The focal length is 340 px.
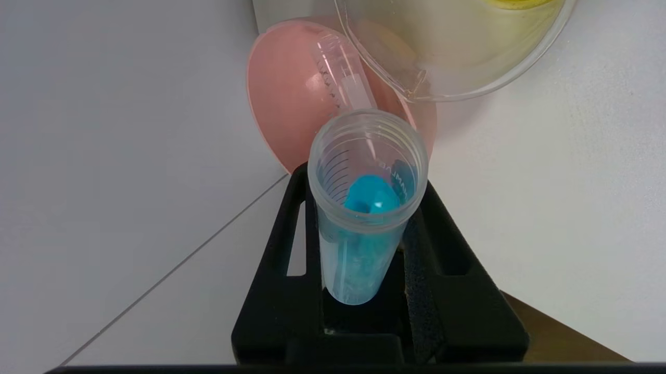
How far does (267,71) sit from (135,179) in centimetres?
14.6

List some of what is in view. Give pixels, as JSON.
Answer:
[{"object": "blue tube", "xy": [363, 208]}]

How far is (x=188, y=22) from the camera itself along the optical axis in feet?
0.866

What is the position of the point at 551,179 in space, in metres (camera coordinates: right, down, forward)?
(0.154, -0.003, 0.232)

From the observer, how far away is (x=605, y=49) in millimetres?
172

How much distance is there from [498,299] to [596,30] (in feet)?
0.575

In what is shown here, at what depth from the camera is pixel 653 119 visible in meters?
0.176

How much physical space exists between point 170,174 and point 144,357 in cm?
22.1

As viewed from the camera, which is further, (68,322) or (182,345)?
(182,345)

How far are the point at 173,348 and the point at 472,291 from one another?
435 mm

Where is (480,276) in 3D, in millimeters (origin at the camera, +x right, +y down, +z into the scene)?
(34, 21, 76)

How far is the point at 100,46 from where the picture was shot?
22.2 cm

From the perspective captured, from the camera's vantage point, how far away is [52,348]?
0.284 meters

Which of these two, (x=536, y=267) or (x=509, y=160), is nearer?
(x=509, y=160)

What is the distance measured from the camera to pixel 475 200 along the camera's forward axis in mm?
286

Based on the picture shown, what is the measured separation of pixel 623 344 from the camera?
277 mm

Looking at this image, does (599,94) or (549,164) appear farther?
(549,164)

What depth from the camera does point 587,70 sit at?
182 millimetres
